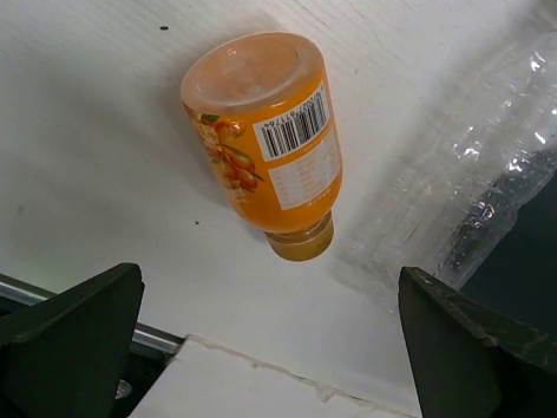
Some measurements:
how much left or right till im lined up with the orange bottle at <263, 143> 0.3 centimetres left, roughly.
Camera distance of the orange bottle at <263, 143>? The orange bottle at <263, 143> sits about 18.6 centimetres away.
